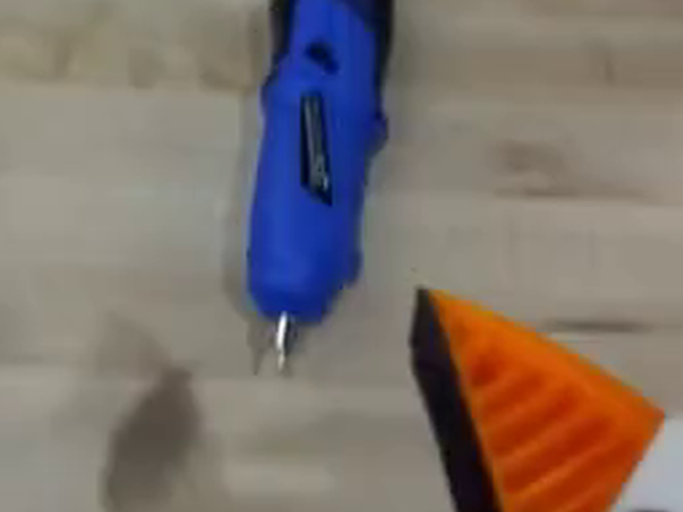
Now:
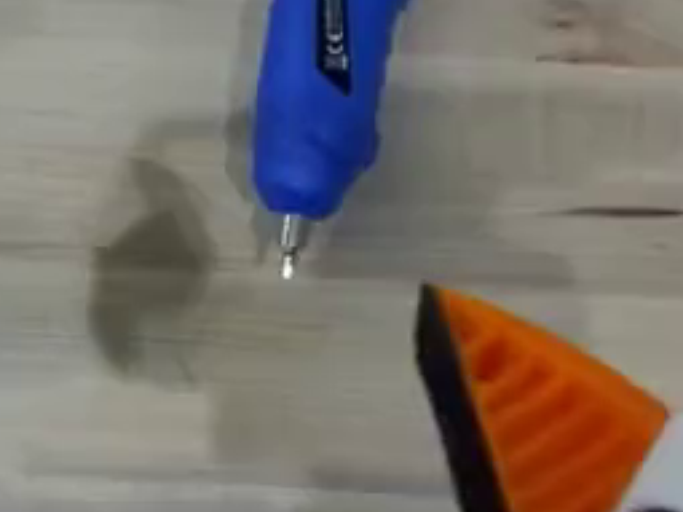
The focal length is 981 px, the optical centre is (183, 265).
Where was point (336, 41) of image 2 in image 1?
[318, 164]
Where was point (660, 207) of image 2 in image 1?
[620, 324]
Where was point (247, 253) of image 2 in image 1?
[244, 365]
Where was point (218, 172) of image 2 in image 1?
[215, 295]
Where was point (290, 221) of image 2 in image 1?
[284, 321]
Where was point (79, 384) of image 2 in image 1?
[83, 493]
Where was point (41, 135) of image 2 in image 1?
[56, 260]
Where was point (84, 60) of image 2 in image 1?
[97, 195]
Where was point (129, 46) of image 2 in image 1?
[137, 184]
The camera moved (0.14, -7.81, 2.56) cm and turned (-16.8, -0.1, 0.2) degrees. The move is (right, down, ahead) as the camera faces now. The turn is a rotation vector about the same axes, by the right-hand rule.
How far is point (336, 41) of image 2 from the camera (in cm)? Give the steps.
Same point in image 1: (318, 164)
Lens distortion: small
Without the rotation = (318, 164) rotated by (16.8, 0.1, -0.2) degrees = (329, -146)
Disparity in y = -146 - 41 = -187 px
Pixels from centre = -146 - 265 = -411 px
Depth = (focal length * move down - pixels from centre * move ahead) / disparity = (981 * (-7.81) - (-411) * 2.56) / (-187) = (-7661.61 - (-1052.16)) / (-187) = -6609.45 / (-187) = 35.3 cm
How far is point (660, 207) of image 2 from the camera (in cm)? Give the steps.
Same point in image 1: (620, 324)
Lens distortion: small
Without the rotation = (620, 324) rotated by (16.8, 0.1, -0.2) degrees = (633, 30)
Disparity in y = 30 - 207 = -177 px
Pixels from centre = 30 - 265 = -235 px
Depth = (focal length * move down - pixels from centre * move ahead) / disparity = (981 * (-7.81) - (-235) * 2.56) / (-177) = (-7661.61 - (-601.6)) / (-177) = -7060.01 / (-177) = 39.9 cm
